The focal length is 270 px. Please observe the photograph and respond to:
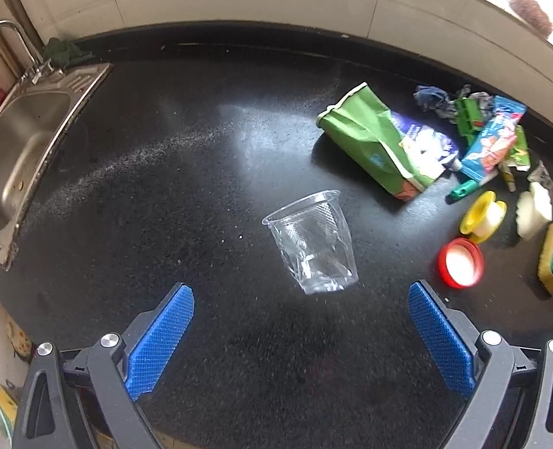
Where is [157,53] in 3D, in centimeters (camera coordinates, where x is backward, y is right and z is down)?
(-36.2, -21.7, -29.4)

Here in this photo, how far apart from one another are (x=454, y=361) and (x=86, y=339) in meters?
0.31

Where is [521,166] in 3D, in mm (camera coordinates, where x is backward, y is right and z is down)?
(-233, 320, -72)

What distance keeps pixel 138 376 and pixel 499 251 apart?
347mm

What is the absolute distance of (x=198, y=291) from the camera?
231mm

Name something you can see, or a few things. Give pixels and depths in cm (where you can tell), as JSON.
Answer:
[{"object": "steel sink", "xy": [15, 144]}, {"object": "green bag", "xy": [368, 140], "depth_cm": 23.4}, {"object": "clear plastic cup", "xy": [314, 242]}]

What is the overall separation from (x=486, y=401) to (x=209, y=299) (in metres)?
0.22

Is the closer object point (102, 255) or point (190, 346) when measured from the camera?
point (190, 346)

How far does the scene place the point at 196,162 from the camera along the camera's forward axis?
0.909ft

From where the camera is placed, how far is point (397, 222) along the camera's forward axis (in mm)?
249

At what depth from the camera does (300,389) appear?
200 millimetres

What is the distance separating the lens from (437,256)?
0.23 meters

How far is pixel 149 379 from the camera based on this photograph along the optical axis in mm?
73

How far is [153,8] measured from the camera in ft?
0.99

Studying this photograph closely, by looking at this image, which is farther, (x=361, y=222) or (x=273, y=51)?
(x=273, y=51)

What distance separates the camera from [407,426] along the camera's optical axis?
179mm

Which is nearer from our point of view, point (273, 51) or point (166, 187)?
point (166, 187)

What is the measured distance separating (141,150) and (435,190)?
348 mm
